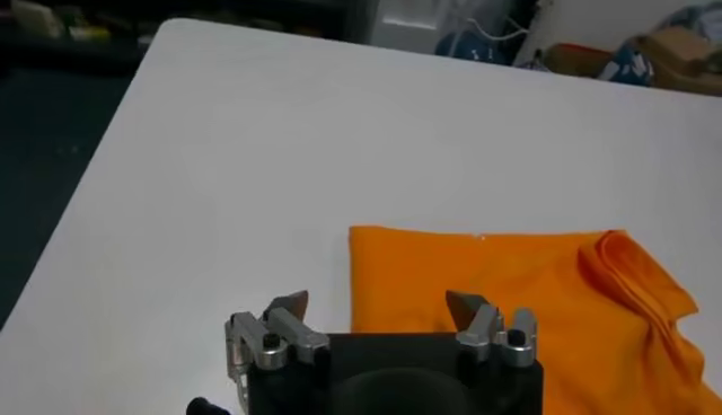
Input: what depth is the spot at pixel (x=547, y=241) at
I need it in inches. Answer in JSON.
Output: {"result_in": 13.7}
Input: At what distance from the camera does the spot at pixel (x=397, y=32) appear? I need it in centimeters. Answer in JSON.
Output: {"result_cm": 151.9}
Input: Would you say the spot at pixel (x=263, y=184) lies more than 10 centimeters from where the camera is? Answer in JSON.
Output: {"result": true}
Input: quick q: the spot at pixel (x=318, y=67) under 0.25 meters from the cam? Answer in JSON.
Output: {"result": false}
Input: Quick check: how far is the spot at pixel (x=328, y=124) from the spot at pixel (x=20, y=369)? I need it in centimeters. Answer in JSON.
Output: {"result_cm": 31.3}
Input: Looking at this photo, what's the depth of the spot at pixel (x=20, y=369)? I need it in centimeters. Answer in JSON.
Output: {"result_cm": 20.7}
